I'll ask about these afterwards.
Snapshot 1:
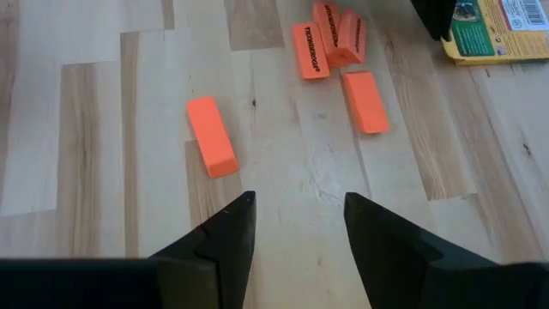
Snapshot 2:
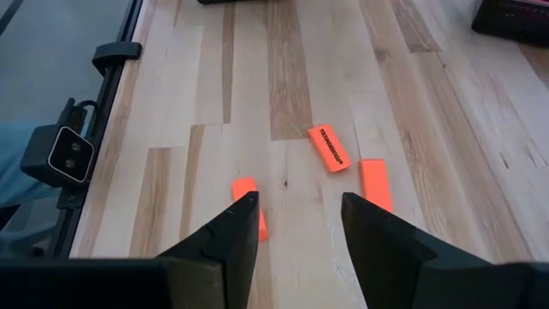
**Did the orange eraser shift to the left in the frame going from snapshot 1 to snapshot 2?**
no

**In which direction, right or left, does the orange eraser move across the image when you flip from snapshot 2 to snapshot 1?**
left

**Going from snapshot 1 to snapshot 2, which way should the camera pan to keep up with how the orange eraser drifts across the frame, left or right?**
right

